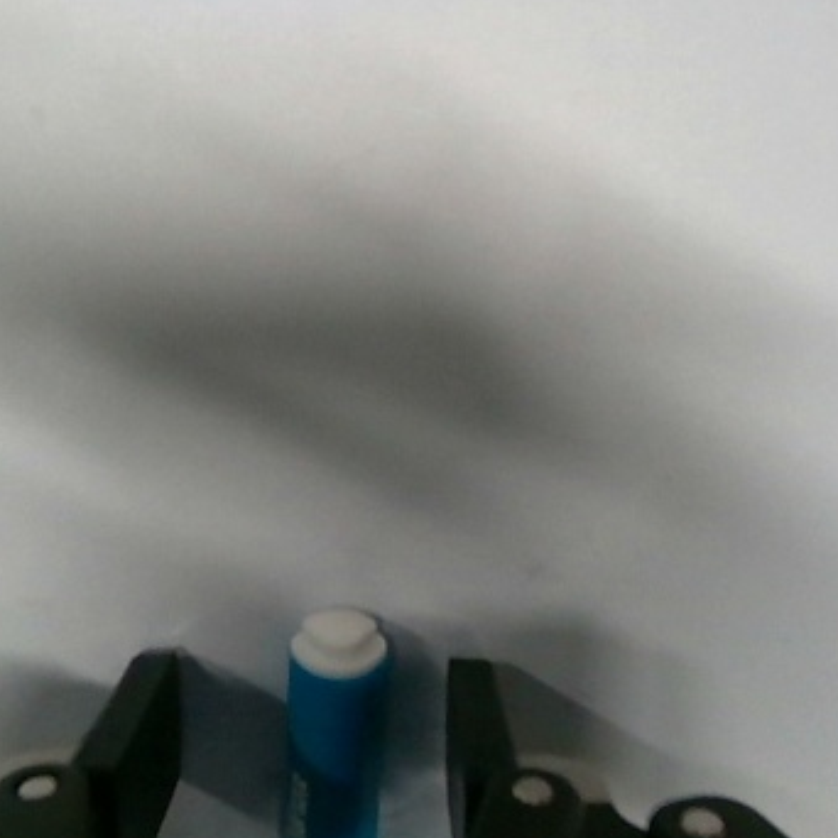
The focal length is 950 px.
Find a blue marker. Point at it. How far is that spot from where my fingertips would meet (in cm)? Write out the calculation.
Where the fingertips would meet: pixel (318, 715), depth: about 16.4 cm
Blue marker: pixel (339, 657), depth: about 15.0 cm
Forward = object depth - fingertip depth = 15.0 - 16.4 = -1.4 cm
Right of the fingertips: about 0.4 cm
Down from the fingertips: about -1.4 cm
Straight-line distance = sqrt(forward^2 + right^2 + down^2) = sqrt((-1.4)^2 + 0.4^2 + (-1.4)^2) = 2.0 cm
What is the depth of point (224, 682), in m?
0.160
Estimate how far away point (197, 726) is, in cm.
16.2
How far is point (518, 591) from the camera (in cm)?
15.7
